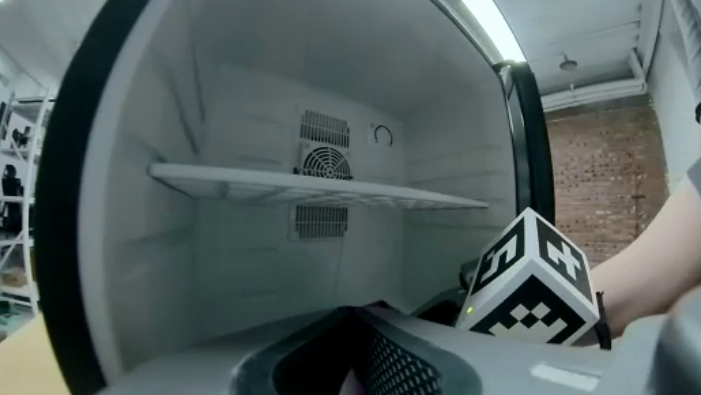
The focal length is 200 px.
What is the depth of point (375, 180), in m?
0.368
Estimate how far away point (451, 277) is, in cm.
31.0
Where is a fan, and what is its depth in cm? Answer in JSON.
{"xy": [325, 162], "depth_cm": 30.3}
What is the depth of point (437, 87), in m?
0.290
